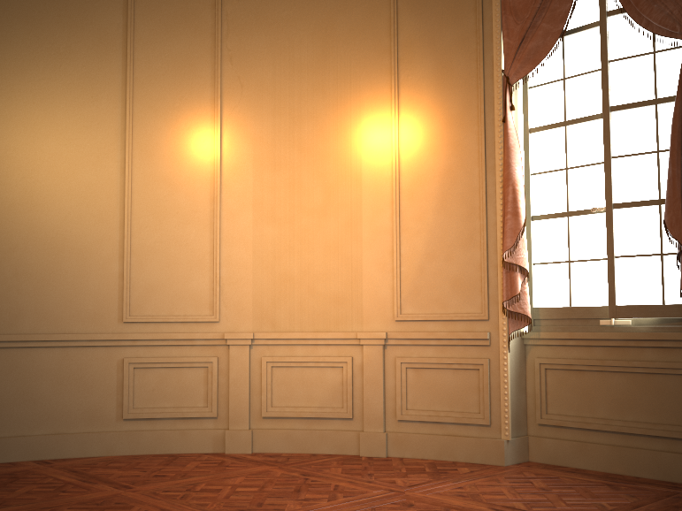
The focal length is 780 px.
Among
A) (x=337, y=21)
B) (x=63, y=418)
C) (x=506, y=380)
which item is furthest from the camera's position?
(x=337, y=21)

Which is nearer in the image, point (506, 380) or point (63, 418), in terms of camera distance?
point (506, 380)

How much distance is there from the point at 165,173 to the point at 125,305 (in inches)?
40.9

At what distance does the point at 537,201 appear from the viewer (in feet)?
17.9

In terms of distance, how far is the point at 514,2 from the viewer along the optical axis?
5393mm

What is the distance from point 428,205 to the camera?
5638mm

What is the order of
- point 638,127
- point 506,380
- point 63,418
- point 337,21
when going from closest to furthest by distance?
point 638,127 → point 506,380 → point 63,418 → point 337,21

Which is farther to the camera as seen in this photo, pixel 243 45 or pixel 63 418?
pixel 243 45

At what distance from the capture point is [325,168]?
592cm

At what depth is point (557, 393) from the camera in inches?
207

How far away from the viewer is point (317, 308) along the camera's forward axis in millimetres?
5847

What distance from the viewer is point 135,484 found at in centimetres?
468

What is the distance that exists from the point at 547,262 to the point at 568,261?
0.51 ft

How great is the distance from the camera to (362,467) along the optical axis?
5.18m

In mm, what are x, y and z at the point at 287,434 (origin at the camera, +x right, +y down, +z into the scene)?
(-391, 1320, 5768)

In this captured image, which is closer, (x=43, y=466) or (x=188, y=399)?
(x=43, y=466)

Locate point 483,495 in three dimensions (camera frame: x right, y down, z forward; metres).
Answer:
(0.78, 1.32, 4.31)

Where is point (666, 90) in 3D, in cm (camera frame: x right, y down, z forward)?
(198, -101, 479)

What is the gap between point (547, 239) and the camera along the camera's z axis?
17.7 ft

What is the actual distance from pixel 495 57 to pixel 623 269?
171 centimetres

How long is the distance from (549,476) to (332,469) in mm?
1371

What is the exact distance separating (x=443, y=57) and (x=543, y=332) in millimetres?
2088

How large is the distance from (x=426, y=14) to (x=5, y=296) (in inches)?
143
